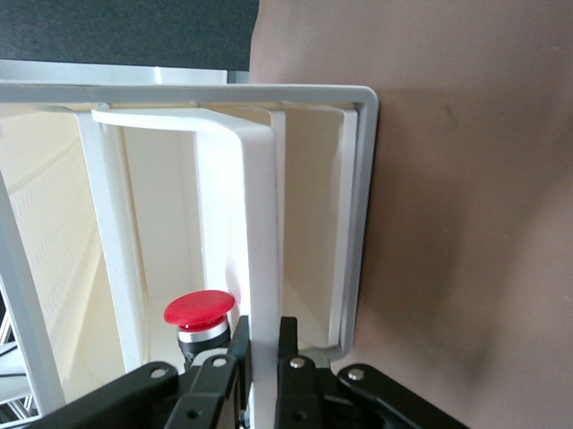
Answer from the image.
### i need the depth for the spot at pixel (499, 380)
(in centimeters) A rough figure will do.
21 cm

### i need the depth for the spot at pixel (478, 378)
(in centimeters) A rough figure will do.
22 cm

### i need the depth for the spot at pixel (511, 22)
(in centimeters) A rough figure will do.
18 cm

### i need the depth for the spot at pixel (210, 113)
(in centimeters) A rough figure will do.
17 cm

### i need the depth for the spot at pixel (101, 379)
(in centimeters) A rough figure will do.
32 cm

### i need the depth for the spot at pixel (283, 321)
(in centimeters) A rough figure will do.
15 cm

